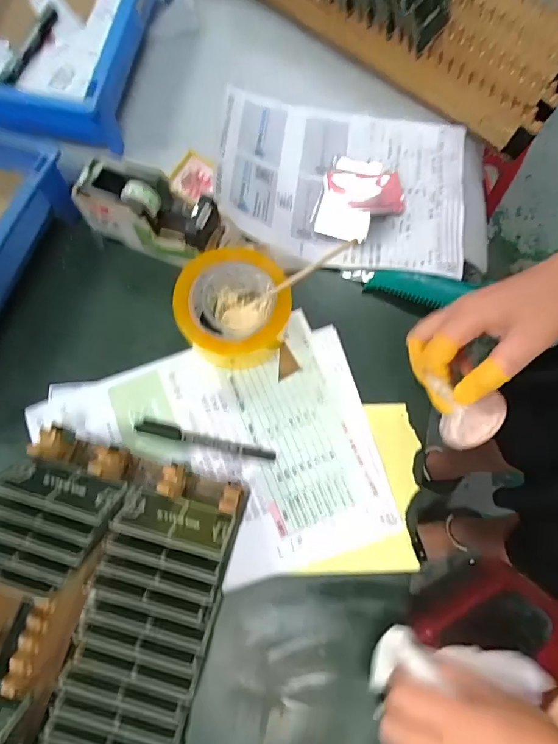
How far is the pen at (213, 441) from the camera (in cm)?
42.3
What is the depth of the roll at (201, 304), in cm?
43.2
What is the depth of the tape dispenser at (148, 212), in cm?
44.5
